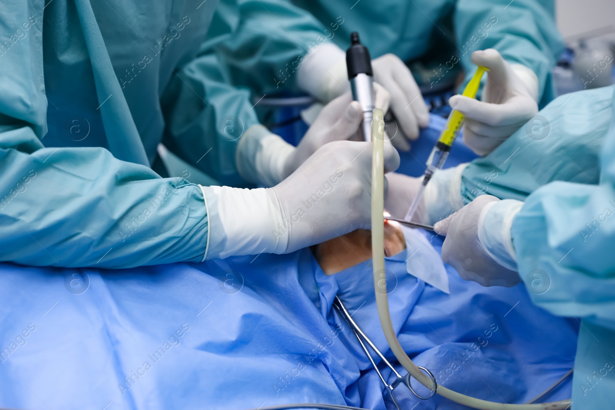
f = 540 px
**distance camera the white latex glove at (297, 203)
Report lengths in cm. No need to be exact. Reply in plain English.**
Somewhere near 48 centimetres.

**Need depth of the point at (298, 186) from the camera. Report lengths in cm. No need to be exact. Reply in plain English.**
It's 49 centimetres away.

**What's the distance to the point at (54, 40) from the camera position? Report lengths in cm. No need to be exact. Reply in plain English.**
The camera is 49 centimetres from the point at (54, 40).

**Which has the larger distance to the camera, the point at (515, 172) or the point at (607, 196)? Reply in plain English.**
The point at (515, 172) is farther.

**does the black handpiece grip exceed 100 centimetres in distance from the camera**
no

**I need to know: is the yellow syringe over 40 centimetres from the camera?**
yes

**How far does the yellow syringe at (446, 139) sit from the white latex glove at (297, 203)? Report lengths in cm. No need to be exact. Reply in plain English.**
Approximately 18 centimetres.

